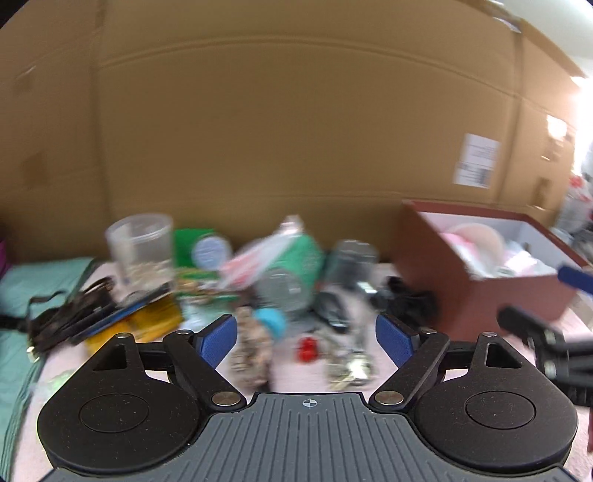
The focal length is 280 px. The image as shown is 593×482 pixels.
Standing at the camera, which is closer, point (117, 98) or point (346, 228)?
point (117, 98)

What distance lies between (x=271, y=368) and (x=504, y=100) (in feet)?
1.734

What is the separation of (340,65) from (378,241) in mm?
280

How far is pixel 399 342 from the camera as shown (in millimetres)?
112

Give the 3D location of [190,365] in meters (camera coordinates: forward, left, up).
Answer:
(0.075, 0.035, -0.034)

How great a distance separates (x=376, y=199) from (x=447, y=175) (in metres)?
0.130

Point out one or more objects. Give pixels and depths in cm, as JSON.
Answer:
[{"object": "cluttered desk", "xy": [293, 375], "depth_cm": 25.2}, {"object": "red-brown cardboard box", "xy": [477, 293], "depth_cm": 22.8}]

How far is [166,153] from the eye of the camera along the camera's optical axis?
326 mm

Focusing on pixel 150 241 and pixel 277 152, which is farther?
pixel 277 152

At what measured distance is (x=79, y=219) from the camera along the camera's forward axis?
344 millimetres

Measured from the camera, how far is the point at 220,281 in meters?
0.271

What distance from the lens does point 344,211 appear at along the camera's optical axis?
1.351 feet

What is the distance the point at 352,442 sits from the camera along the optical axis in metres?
0.047

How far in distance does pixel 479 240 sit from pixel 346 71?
30.5 centimetres

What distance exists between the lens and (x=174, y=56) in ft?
0.838

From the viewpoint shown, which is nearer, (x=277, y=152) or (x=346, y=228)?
(x=277, y=152)

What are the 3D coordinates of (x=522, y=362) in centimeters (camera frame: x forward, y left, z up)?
(6.5, -7.0, -3.6)

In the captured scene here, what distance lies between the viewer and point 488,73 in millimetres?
302
